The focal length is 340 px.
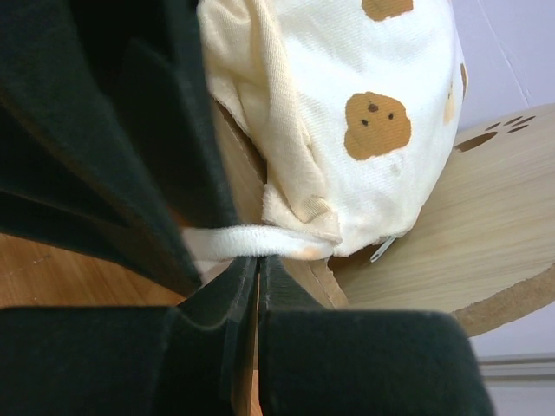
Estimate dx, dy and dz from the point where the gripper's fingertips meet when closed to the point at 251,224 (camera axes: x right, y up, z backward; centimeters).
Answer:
(-0.5, 1.1, -1.6)

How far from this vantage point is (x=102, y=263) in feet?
0.684

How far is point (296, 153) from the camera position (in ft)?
0.450

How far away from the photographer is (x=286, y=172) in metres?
0.140

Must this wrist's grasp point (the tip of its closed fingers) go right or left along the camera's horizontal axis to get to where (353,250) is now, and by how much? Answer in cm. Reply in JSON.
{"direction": "right", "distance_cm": 4.4}

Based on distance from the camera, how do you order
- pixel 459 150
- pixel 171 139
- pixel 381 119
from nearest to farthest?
pixel 171 139
pixel 381 119
pixel 459 150

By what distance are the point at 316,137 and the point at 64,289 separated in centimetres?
16.2

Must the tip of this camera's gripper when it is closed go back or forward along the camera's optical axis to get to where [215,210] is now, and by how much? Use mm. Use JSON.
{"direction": "back", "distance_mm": 33}

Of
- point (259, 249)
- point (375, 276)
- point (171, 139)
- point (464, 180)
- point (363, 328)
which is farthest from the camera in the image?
point (464, 180)

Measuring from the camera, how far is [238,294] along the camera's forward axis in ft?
0.287

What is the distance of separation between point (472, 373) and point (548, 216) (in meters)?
0.159

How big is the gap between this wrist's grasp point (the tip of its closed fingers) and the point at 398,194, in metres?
0.076

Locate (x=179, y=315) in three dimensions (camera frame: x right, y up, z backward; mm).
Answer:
(-10, -12, -35)

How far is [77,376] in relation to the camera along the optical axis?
29 millimetres

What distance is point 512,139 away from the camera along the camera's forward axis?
0.917 feet

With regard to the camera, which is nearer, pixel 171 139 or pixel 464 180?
pixel 171 139

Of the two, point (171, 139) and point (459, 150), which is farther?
point (459, 150)

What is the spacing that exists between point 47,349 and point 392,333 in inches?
1.27

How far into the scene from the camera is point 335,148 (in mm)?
153

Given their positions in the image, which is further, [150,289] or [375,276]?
[150,289]

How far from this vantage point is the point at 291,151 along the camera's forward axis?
137mm

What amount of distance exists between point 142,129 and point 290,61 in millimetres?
87

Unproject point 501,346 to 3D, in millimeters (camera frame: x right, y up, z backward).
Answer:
(330, -205, -486)

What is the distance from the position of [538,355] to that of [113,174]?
1.945 ft

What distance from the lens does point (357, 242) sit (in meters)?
0.160

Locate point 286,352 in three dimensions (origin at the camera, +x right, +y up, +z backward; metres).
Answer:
(0.001, -0.013, -0.031)
